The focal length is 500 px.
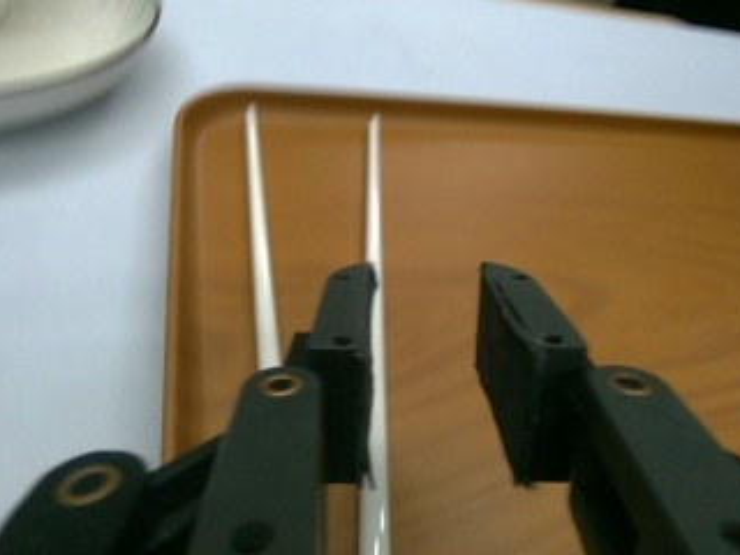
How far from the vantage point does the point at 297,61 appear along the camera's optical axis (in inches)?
11.22

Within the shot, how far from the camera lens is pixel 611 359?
0.563 feet

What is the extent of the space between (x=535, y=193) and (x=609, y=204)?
0.038 m

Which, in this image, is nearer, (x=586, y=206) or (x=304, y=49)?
(x=586, y=206)

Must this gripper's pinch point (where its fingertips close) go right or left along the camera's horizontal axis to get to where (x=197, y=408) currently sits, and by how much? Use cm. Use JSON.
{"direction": "left", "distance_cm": 5.6}

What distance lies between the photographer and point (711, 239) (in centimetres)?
23.8

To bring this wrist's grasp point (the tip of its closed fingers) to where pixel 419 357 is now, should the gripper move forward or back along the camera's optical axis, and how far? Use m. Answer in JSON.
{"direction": "forward", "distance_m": 0.043}

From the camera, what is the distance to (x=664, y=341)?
7.20 inches

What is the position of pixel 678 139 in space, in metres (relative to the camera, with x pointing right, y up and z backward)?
(0.193, 0.086, -0.310)

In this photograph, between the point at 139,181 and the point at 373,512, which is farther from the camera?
the point at 139,181

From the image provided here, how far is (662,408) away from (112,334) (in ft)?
0.453

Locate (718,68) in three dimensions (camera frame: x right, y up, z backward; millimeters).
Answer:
(308, 185, -437)

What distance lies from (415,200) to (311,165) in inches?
1.83

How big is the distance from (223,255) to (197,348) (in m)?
0.038

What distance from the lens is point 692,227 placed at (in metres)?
0.241

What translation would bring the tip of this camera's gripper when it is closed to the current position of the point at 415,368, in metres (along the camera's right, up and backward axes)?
(0.003, -0.020, -0.040)

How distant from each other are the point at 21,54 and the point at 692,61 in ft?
1.628

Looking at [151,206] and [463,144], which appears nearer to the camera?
[151,206]

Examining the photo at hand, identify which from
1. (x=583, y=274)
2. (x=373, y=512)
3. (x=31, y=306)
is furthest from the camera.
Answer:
(x=583, y=274)

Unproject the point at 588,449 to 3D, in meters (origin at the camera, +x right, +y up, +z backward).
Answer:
(0.030, -0.024, -0.069)

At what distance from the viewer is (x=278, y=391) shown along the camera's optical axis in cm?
6.9

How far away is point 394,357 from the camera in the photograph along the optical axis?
15.5 centimetres

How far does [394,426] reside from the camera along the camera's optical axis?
13.9 cm

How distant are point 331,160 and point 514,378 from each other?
0.159 m

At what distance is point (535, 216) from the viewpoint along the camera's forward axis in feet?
0.728

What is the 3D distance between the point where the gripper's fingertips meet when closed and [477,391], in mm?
52

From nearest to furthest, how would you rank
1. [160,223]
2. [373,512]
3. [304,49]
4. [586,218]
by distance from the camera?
[373,512] < [160,223] < [586,218] < [304,49]
